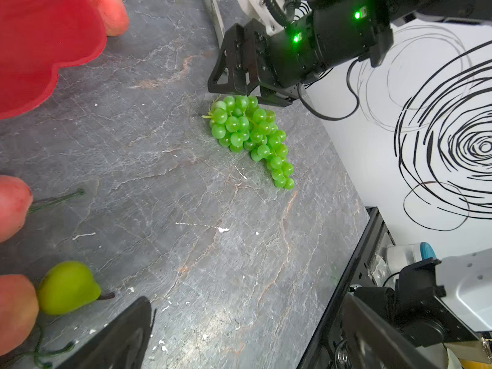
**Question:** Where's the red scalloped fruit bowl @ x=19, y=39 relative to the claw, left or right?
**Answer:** Left.

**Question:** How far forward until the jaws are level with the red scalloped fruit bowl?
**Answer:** 15.4 centimetres.

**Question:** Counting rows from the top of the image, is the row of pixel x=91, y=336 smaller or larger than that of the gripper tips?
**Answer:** Larger.

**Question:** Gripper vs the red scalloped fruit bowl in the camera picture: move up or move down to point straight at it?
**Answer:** Up.

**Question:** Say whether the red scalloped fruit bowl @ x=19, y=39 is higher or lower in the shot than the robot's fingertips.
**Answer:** Higher.

